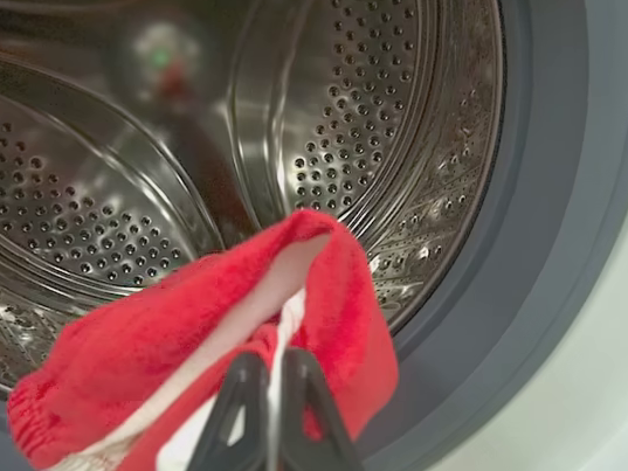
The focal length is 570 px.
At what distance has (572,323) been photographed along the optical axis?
22.9 centimetres

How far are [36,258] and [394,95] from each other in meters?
0.36

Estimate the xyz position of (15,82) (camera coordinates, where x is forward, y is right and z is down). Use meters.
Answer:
(0.473, -0.242, -0.124)

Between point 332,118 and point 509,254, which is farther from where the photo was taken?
point 332,118

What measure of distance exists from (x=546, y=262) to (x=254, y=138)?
13.88 inches

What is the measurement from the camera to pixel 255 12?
48.3 centimetres

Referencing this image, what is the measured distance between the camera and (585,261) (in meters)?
0.21

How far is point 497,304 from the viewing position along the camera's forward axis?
23.2 centimetres

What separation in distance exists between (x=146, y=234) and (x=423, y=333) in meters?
0.35

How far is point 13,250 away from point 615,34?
508 mm

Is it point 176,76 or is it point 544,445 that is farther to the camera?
point 176,76

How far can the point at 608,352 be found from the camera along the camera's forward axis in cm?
23.9

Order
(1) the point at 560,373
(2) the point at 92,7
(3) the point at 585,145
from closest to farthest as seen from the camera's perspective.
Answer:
(3) the point at 585,145
(1) the point at 560,373
(2) the point at 92,7

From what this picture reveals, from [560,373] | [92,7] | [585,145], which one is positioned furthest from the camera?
[92,7]

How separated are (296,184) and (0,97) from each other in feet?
0.85

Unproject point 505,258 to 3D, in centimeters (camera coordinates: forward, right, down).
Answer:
(23.3, 7.7, 1.0)

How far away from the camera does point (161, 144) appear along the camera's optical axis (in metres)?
0.51

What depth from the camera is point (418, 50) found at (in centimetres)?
51.9

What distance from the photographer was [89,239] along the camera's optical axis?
1.752 ft

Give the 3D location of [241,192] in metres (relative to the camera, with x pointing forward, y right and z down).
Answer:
(0.541, -0.067, -0.039)

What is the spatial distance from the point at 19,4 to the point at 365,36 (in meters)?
0.28

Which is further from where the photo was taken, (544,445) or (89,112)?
(89,112)

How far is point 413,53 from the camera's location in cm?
52.1
